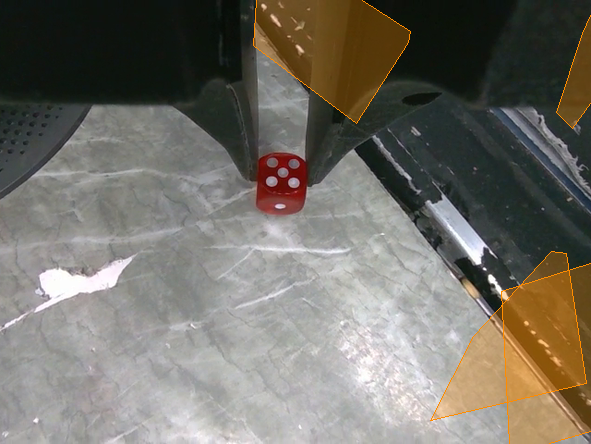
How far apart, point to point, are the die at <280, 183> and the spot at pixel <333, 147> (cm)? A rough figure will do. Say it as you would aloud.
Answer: Four centimetres.
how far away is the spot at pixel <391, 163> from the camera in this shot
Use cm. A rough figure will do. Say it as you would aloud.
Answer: Eighteen centimetres.
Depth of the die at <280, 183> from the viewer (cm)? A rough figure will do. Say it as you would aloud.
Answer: Fourteen centimetres.
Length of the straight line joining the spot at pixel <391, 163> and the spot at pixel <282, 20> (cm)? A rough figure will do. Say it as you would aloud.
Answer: Nine centimetres.
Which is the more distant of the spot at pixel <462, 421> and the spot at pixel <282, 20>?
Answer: The spot at pixel <282, 20>.
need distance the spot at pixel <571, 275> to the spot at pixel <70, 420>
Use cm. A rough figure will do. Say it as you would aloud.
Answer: Nineteen centimetres.
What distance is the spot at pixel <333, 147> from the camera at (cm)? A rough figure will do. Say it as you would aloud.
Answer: Eleven centimetres.
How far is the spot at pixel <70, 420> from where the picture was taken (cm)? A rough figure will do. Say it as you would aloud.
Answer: Twelve centimetres.
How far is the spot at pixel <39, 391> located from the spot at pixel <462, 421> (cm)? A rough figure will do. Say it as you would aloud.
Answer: Fourteen centimetres.
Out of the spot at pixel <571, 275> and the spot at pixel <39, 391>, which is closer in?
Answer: The spot at pixel <39, 391>.
